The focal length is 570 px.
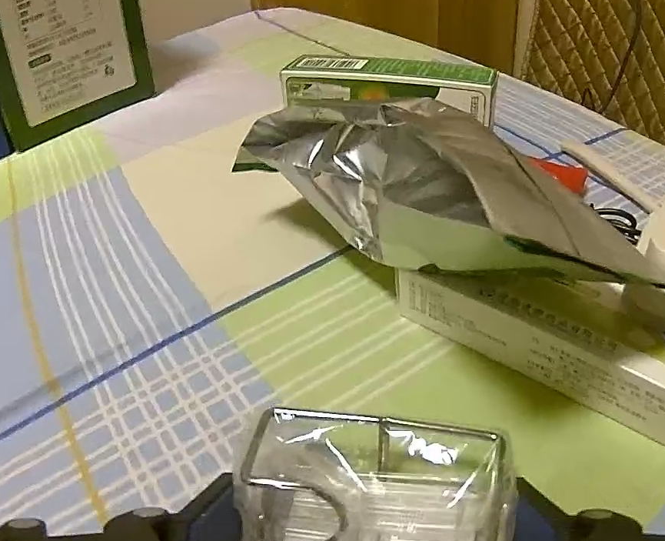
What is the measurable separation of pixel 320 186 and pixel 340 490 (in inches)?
5.27

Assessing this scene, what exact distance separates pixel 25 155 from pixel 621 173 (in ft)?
1.375

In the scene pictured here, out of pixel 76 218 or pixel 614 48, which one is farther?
pixel 614 48

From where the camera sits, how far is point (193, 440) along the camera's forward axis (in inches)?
7.48

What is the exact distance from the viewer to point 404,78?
0.944 ft

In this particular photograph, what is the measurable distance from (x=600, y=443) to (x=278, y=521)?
0.113 meters

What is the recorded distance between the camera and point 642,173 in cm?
31.3

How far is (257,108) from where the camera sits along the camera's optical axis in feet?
1.334

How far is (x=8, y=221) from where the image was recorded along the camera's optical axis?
322 mm

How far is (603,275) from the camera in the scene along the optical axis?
0.457 feet

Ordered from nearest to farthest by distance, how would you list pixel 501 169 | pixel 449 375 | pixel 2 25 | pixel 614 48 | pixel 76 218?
pixel 501 169
pixel 449 375
pixel 76 218
pixel 2 25
pixel 614 48

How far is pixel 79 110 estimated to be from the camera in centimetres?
41.8

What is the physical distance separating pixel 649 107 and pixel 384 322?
69.2 cm

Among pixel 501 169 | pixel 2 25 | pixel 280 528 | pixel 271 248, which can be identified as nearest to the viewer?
pixel 280 528

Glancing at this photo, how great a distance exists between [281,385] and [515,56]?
927 millimetres

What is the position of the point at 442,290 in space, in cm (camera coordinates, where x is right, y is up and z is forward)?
(4.0, -0.7, 20.7)

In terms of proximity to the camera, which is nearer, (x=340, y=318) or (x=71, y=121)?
(x=340, y=318)

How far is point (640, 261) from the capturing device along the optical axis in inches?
6.14

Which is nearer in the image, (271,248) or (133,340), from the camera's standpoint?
(133,340)

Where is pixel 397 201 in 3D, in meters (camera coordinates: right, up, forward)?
(0.020, 0.021, 0.173)

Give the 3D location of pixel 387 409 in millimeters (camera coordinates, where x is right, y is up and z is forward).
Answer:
(19, -48, 194)

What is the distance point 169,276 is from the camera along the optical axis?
26.2 centimetres

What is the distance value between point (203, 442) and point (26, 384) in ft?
0.298
